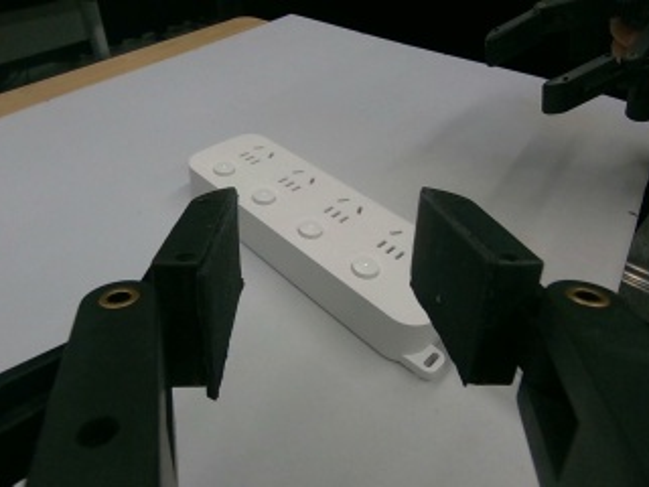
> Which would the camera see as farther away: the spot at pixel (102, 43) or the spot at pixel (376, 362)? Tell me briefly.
I'd go with the spot at pixel (102, 43).
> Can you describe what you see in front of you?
A white power strip with four round buttons lies on a pale tabletop between my dark gripper jaws, with part of another dark gripper at the upper right.
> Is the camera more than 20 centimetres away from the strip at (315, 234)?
Yes.
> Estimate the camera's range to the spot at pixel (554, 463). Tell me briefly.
The spot at pixel (554, 463) sits about 6.8 centimetres away.
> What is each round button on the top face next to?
A set of socket slots
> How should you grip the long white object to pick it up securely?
Across its narrow width, near the middle
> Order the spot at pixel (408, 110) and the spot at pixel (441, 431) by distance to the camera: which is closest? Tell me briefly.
The spot at pixel (441, 431) is closest.
